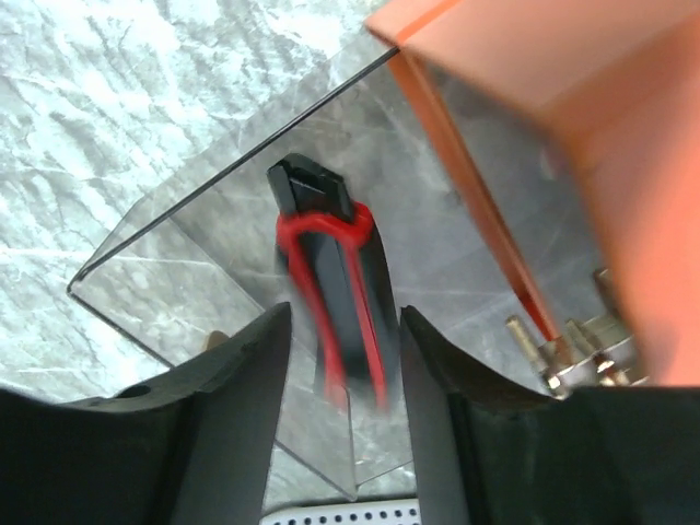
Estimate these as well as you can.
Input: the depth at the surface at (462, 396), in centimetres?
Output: 7.0cm
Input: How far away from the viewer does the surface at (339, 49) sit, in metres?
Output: 0.164m
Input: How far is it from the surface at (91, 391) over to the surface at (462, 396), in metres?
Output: 0.248m
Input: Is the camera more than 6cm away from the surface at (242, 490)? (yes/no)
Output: yes
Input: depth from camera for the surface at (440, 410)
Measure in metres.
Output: 0.074m
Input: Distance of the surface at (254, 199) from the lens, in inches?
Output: 7.6in
